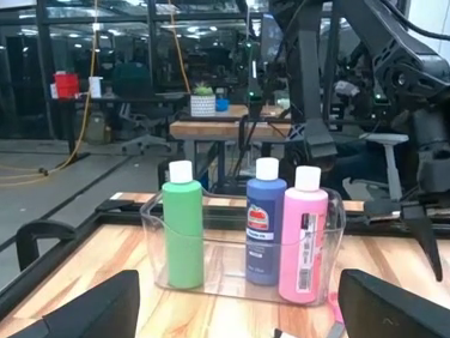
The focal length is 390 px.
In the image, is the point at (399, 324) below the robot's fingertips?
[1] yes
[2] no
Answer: 1
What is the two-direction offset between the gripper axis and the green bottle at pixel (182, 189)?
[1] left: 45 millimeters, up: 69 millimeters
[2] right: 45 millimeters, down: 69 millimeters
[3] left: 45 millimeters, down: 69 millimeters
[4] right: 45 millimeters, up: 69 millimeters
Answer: 3
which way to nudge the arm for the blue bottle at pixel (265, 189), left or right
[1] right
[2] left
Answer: 1
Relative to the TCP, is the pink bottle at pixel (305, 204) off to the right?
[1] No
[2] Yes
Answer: 2
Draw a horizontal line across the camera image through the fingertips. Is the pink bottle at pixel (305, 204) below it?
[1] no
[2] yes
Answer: 1
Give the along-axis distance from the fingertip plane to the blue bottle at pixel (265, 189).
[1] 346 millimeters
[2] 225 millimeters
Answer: 1
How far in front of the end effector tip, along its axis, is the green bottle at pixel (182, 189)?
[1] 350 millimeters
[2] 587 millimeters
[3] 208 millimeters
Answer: 1
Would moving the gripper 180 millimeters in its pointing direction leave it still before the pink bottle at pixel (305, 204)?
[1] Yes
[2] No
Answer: 1
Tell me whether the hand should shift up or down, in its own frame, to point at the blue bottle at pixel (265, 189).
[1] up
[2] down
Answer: 2
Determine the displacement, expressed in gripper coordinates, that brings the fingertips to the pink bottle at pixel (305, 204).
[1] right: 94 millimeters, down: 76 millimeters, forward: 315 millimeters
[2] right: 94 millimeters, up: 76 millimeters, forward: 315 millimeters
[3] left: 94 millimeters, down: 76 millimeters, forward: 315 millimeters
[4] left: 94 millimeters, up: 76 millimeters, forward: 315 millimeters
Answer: 1
